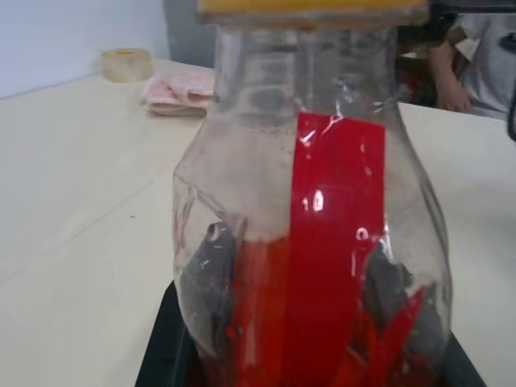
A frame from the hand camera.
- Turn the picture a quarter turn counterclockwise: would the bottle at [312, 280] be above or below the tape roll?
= above
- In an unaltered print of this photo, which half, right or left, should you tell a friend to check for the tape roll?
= left
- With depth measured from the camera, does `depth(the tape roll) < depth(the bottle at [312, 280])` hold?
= no
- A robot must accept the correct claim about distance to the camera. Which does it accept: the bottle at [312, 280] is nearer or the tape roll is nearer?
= the bottle is nearer
